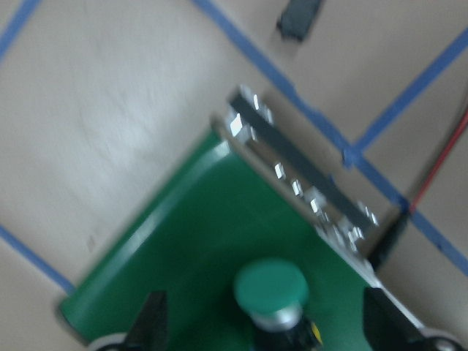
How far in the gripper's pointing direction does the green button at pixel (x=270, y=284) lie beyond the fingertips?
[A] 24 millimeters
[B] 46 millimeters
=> B
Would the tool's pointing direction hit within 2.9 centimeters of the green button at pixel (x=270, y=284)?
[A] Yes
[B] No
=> A
